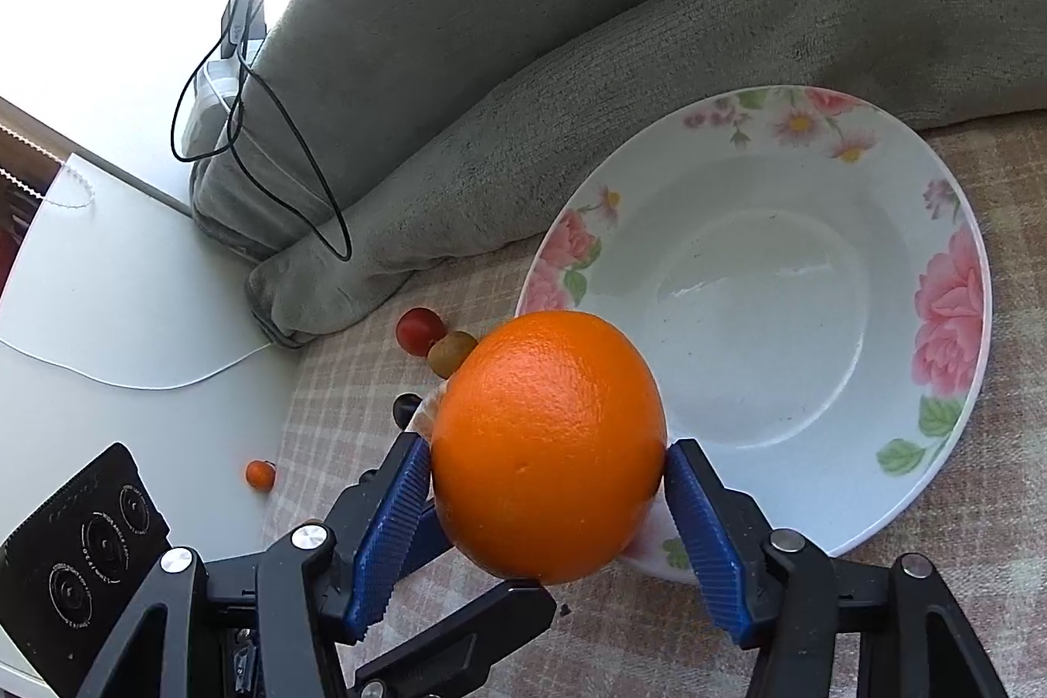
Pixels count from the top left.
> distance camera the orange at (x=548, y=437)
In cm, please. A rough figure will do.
10
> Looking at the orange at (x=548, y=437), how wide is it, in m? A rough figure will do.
0.06
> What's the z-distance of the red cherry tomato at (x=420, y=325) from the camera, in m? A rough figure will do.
0.29
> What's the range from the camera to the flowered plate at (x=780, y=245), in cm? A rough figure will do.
16
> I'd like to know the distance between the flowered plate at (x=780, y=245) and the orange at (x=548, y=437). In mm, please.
117
